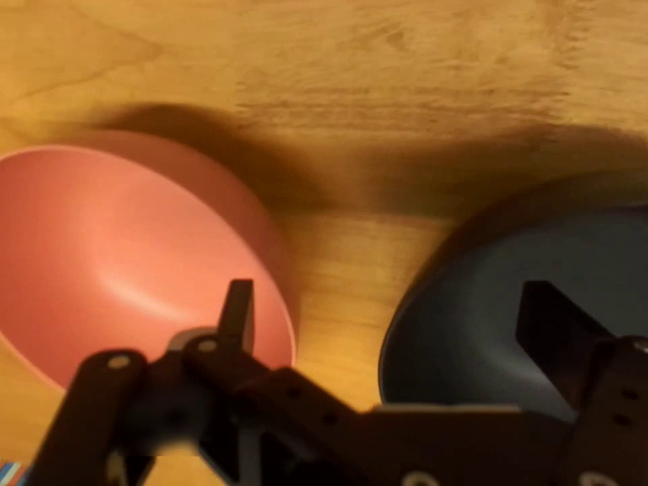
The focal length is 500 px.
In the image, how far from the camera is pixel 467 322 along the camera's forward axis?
259 mm

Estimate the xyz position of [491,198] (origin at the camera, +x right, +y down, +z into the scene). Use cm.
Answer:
(7.4, -2.0, 22.6)

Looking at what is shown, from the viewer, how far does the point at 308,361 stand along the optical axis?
1.016 ft

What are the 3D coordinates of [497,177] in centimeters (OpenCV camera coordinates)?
(7.5, -2.9, 22.1)

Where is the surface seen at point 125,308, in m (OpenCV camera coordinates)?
(-0.126, 0.041, 0.305)

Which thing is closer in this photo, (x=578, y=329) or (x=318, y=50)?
(x=578, y=329)

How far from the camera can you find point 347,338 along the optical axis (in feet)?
0.957

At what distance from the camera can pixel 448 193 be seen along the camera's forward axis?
0.229 metres

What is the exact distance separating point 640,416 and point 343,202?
16.8 cm

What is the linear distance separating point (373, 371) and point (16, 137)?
24.5cm

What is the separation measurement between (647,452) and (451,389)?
0.184 meters

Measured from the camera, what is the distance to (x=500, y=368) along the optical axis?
267 mm

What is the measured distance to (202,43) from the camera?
0.215 m

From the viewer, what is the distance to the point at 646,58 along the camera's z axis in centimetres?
18.7

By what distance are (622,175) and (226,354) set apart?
168mm

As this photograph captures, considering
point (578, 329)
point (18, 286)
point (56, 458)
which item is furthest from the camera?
point (18, 286)

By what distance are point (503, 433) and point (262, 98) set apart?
176 millimetres

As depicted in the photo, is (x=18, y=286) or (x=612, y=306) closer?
(x=612, y=306)

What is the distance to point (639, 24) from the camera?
0.182m

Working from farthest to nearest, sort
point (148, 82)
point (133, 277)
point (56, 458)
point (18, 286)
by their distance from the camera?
point (133, 277)
point (18, 286)
point (148, 82)
point (56, 458)

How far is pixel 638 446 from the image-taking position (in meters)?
0.080

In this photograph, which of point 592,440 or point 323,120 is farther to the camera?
point 323,120

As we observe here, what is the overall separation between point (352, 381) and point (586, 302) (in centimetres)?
14.0
